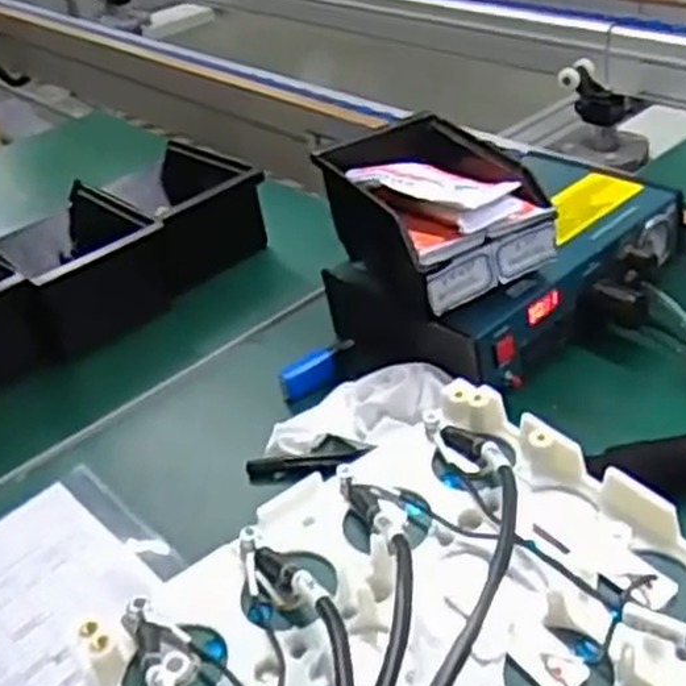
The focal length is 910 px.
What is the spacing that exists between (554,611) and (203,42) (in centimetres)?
181.6

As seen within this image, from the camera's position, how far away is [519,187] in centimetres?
57.2

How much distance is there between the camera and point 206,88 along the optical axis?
1167mm

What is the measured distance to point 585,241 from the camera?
0.637 meters

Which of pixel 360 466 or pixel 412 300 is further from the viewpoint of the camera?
pixel 412 300

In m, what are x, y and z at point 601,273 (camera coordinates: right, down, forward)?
(0.183, -0.049, 0.632)

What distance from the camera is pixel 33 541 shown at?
0.590 meters

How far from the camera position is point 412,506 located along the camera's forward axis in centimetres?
35.2

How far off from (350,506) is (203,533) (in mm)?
234

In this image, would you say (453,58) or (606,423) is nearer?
(606,423)

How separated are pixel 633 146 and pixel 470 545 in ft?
2.631

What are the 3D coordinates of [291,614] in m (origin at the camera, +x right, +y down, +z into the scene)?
(-0.016, 0.089, 0.325)

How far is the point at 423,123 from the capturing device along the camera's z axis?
0.693 metres

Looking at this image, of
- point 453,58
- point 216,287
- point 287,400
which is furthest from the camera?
point 453,58

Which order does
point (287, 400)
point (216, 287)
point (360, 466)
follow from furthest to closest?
point (216, 287)
point (287, 400)
point (360, 466)

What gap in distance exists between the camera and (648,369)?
61.8cm

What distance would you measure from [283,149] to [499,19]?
421 mm

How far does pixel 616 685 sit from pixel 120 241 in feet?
1.744

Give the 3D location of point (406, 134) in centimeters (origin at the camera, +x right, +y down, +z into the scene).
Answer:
(5.0, -16.3, 69.6)

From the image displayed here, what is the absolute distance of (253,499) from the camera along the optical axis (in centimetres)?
58.7

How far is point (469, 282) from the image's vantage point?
1.873ft

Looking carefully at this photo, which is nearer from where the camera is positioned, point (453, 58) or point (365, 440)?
point (365, 440)

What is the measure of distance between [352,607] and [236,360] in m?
0.393
